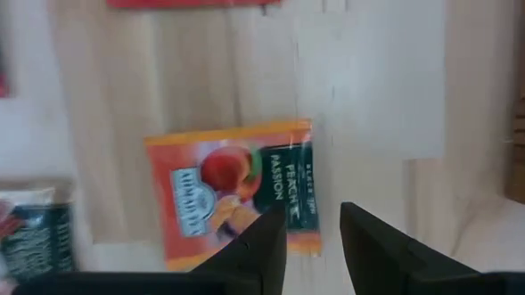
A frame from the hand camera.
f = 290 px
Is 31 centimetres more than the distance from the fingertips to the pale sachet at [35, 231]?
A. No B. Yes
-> B. Yes
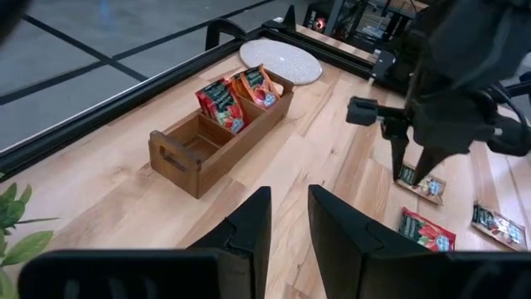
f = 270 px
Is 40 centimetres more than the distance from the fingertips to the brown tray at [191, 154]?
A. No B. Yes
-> B. Yes
